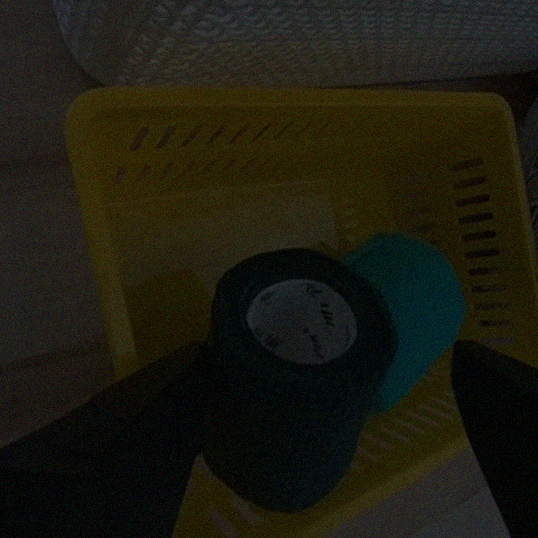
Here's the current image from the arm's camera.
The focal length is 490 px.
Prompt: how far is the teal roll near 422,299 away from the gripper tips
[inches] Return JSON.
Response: {"estimate_in": 2}

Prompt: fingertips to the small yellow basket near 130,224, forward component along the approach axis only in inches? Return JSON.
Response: {"estimate_in": 2}

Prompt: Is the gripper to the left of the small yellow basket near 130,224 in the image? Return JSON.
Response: {"estimate": false}

